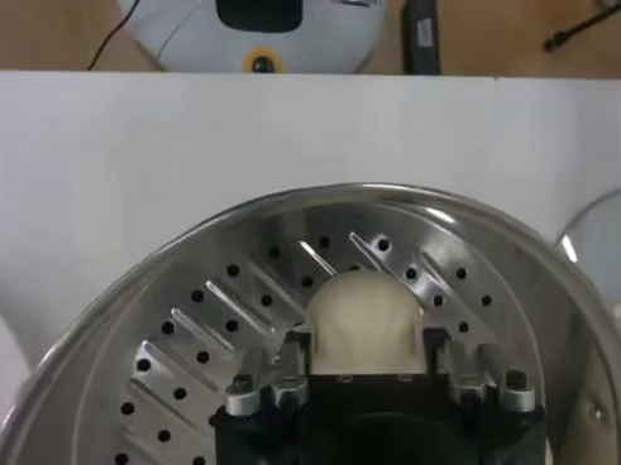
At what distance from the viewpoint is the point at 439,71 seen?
1.11 meters

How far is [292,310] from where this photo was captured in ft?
0.78

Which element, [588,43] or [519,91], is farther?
[588,43]

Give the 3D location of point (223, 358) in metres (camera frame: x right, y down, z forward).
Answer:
(-0.046, 0.068, 0.229)

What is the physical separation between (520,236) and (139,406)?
20.6 centimetres

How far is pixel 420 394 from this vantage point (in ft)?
0.51

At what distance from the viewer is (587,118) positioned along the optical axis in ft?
1.37

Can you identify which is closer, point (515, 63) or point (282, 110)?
point (282, 110)

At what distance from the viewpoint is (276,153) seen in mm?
376

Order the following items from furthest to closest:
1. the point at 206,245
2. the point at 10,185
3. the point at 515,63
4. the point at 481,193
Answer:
the point at 515,63 → the point at 481,193 → the point at 10,185 → the point at 206,245

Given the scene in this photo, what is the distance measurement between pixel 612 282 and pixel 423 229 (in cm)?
32.6

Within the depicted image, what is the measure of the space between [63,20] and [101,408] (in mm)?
1121

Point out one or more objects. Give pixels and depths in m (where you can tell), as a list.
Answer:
- cream-white baozi (367, 320)
- perforated tray (192, 343): 0.226 m

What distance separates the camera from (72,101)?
0.35 m

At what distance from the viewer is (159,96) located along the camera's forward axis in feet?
1.19

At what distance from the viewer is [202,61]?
34.05 inches

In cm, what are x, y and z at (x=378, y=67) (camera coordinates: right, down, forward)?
(18.5, -44.3, 111.9)

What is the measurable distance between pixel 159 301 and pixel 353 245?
104 millimetres
